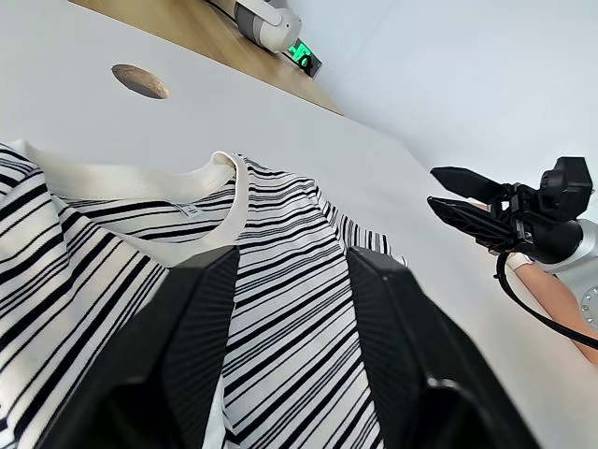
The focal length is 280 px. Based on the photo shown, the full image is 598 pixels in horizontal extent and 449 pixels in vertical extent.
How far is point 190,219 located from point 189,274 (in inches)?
4.98

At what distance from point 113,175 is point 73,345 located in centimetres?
9.8

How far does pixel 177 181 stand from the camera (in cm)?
19.5

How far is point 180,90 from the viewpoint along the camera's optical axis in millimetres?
296

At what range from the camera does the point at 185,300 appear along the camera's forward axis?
0.064 metres

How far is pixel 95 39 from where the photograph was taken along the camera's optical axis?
0.264 metres

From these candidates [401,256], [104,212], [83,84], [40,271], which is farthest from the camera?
[401,256]

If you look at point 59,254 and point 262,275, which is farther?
point 262,275

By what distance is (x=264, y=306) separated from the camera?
0.187m

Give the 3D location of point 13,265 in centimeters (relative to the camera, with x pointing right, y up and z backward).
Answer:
(-10.7, -0.9, -10.3)

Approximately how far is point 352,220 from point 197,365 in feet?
0.967

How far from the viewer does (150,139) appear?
0.225 m

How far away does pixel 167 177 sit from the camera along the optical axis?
19.0 cm

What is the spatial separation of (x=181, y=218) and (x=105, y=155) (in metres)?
0.069

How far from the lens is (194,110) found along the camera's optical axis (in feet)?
0.949

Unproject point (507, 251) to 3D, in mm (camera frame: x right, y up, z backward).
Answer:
(202, -11, -281)

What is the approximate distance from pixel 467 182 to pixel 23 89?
1.222ft

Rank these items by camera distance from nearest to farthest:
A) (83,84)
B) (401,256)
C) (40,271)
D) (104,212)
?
(40,271)
(104,212)
(83,84)
(401,256)

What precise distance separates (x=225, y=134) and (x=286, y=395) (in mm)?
252

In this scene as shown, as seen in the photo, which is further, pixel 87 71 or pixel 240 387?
pixel 87 71

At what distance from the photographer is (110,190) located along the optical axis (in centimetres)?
16.0

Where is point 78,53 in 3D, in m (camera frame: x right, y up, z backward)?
(-0.191, 0.158, -0.238)
